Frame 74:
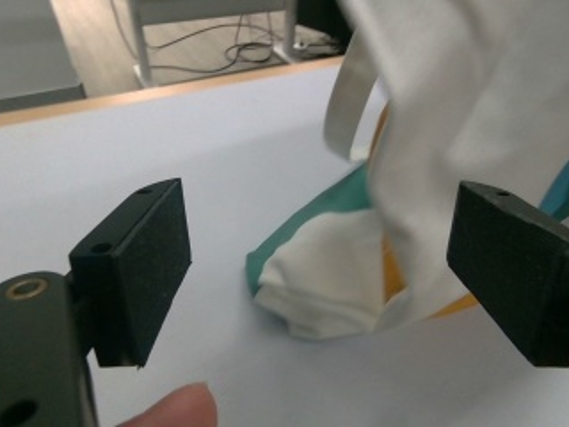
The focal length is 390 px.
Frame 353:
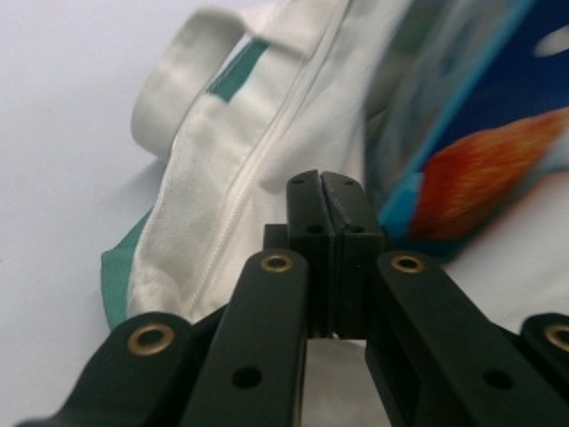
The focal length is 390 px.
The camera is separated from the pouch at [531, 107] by 104 mm.
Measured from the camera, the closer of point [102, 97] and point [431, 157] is point [431, 157].
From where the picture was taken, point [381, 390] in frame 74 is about 229 mm away.
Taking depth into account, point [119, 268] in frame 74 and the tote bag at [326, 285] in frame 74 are 152 mm apart.
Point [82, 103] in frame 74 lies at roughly 450 mm from the camera.
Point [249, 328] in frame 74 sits 252 mm from the camera.
